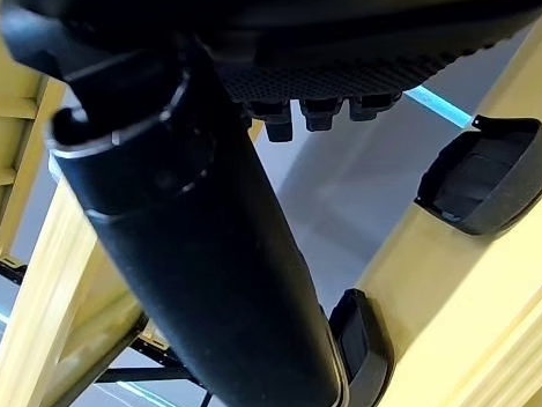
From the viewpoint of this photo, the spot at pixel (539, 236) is 29 cm away.
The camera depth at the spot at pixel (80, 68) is 6 cm.
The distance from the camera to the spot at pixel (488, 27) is 6 cm.
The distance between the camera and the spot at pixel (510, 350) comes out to 25 cm.
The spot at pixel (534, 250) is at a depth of 28 cm.
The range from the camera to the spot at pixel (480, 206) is 32 cm.
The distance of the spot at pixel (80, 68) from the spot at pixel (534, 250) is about 34 cm.
